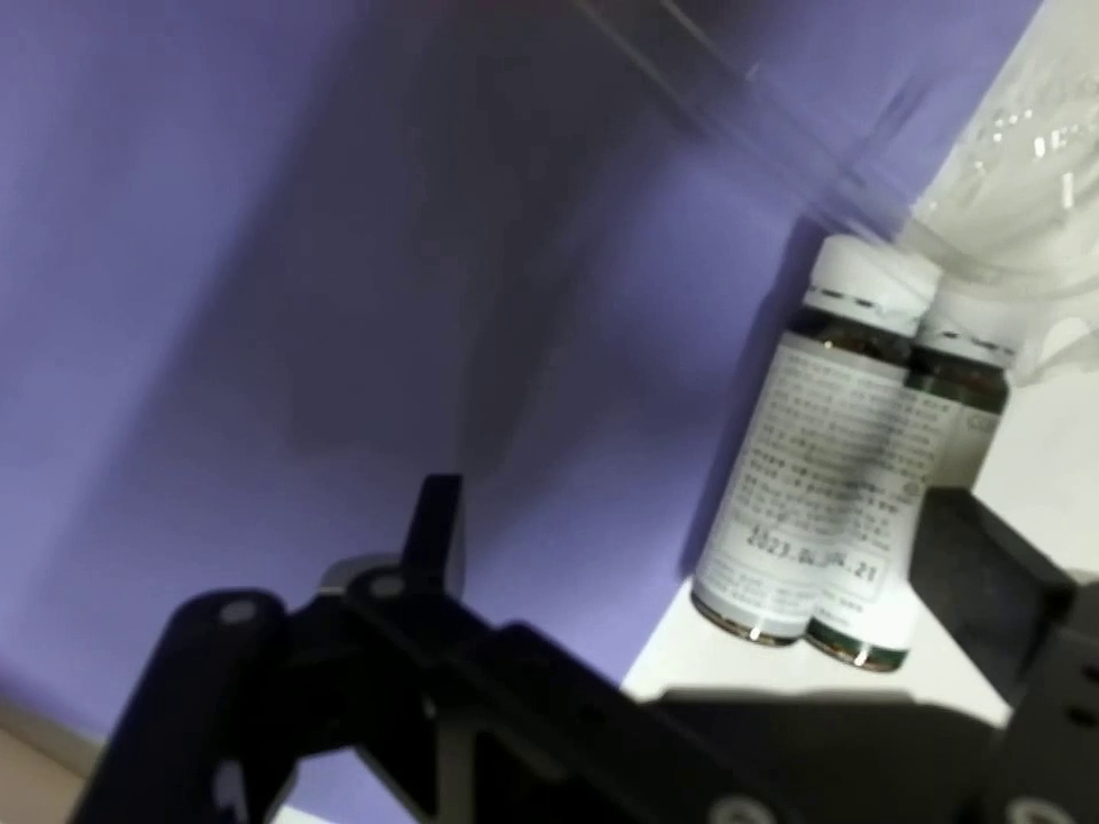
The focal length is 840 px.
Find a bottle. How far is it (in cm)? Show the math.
Position in the image: (838, 367)
Endpoints: (740, 635), (886, 247)
Apparent span = √((886 − 740)² + (635 − 247)²) = 415 px
Physical span ≈ 8.4 cm
Depth = focal length × physical span / apparent span = 840 × 8.4 / 415 = 17.0 cm
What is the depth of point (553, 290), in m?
0.17
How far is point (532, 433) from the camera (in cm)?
17.2
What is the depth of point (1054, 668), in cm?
9.3
